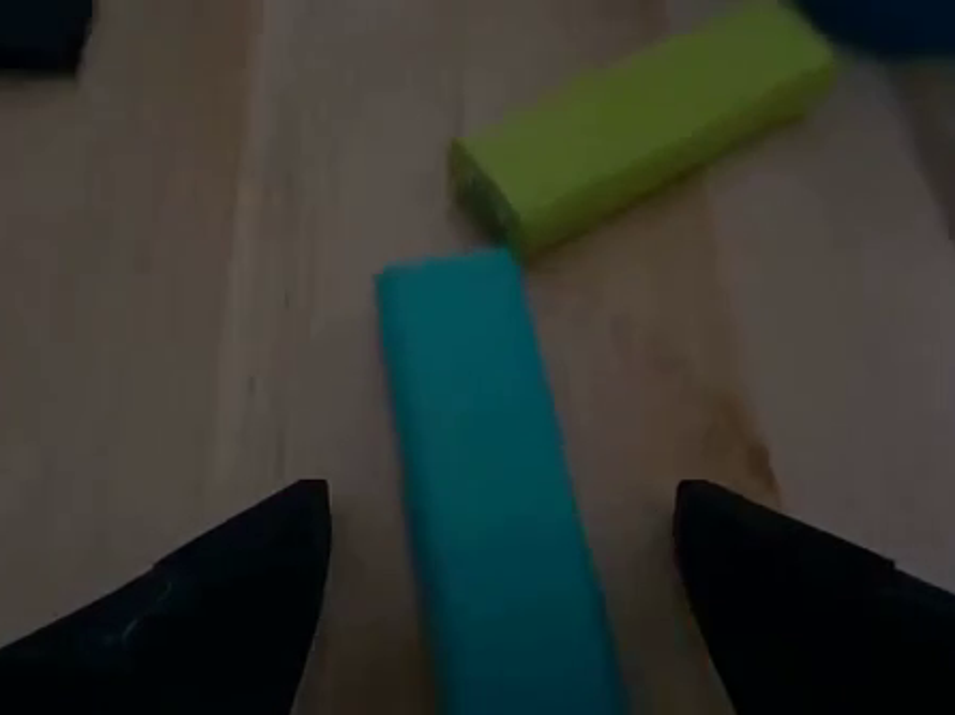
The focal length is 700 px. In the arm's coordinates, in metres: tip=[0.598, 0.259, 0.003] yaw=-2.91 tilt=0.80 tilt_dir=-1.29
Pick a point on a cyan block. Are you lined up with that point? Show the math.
Cyan block: at (497, 504)
Where the gripper would land if lowered straight down: (507, 505)
Gap right in the image ≈ -0.002 m
Gap up in the image ≈ -0.003 m
Image right, in the arm's axes = (cos(yaw), sin(yaw)) = (cos(-2.91), sin(-2.91)) = (-0.973, -0.230)
Image up, in the arm's axes = (-sin(yaw), cos(yaw)) = (0.230, -0.973)
Move = gap right * image right + gap up * image up = -0.002 * (-0.973, -0.230) + (-0.003) * (0.230, -0.973) = (0.001, 0.003) m
Goal = tip + move = (0.598, 0.259) + (0.001, 0.003) = (0.599, 0.262) m
Distance to move = sqrt(0.001^2 + 0.003^2) = 0.003 m
Lined up (within 0.02 m)? 0.003 < 0.02, so yes
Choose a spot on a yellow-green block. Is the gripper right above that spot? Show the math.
Yellow-green block: at (647, 120)
Where the gripper would land if lowered straight down: (507, 505)
Gap right in the image ≈ 0.029 m
Gap up in the image ≈ 0.069 m
Image right, in the arm's axes = (cos(yaw), sin(yaw)) = (cos(-2.91), sin(-2.91)) = (-0.973, -0.230)
Image up, in the arm's axes = (-sin(yaw), cos(yaw)) = (0.230, -0.973)
Move = gap right * image right + gap up * image up = 0.029 * (-0.973, -0.230) + 0.069 * (0.230, -0.973) = (-0.012, -0.074) m
Goal = tip + move = (0.598, 0.259) + (-0.012, -0.074) = (0.586, 0.185) m
Distance to move = sqrt((-0.012)^2 + (-0.074)^2) = 0.075 m
Lined up (within 0.02 m)? 0.075 >= 0.02, so no
